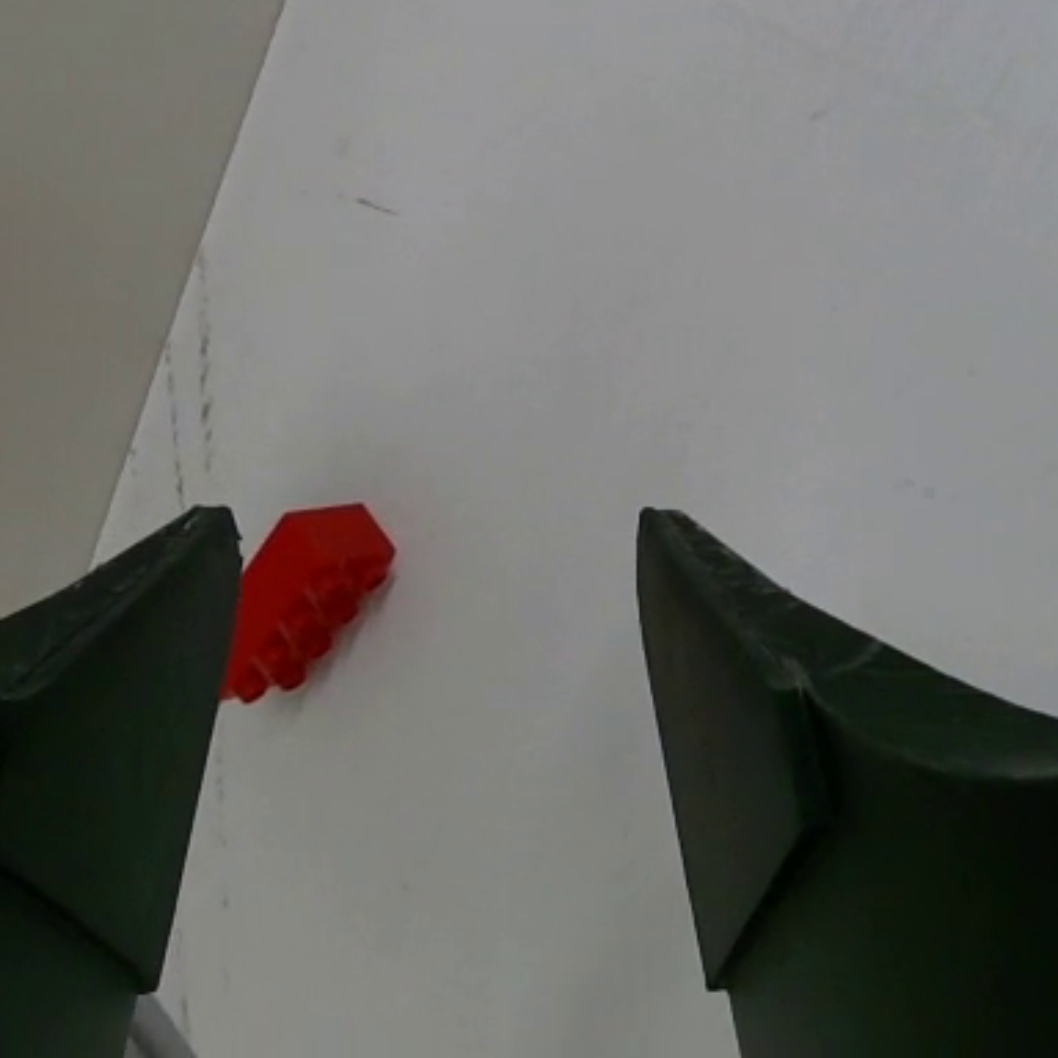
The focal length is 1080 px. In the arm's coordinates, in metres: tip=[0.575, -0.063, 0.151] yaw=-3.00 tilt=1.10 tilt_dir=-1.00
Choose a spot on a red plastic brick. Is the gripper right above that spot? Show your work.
Red plastic brick: at (326, 557)
Spot straight below the gripper: (787, 508)
Gap right in the picture ≈ -0.118 m
Gap up in the picture ≈ -0.014 m
Picture right, in the arm's axes = (cos(yaw), sin(yaw)) = (cos(-3.00), sin(-3.00)) = (-0.990, -0.141)
Picture up, in the arm's axes = (-sin(yaw), cos(yaw)) = (0.141, -0.990)
Move = gap right × picture right + gap up × picture up = -0.118 × (-0.990, -0.141) + (-0.014) × (0.141, -0.990) = (0.115, 0.030) m
Target = tip + move = (0.575, -0.063) + (0.115, 0.030) = (0.690, -0.033) m
Distance to move = √(0.115² + 0.030²) = 0.119 m
Lined up (within 0.02 m)? 0.119 ≥ 0.02, so no
